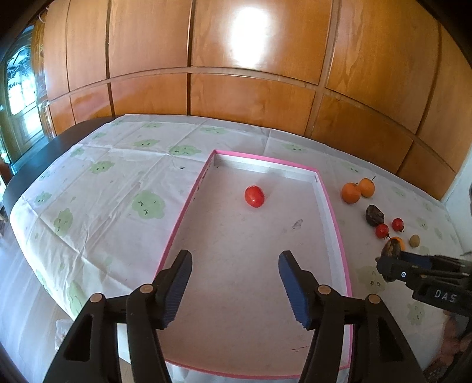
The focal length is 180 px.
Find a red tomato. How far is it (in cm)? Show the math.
Pixel: (254, 197)
Opposite edges: (246, 188), (262, 204)
Size in pixels = √((262 − 246)² + (204 − 188)²) = 23 px
Actual size ≈ 3.0 cm
Distance = focal length × actual size ÷ size in pixels = 180 × 3.0 ÷ 23 = 23.5 cm
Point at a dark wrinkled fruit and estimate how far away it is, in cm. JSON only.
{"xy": [374, 217], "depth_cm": 25.1}
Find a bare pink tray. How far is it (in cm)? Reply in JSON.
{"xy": [235, 326], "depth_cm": 14.2}
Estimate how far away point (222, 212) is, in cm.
23.8
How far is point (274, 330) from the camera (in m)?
0.140
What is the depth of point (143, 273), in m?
0.170
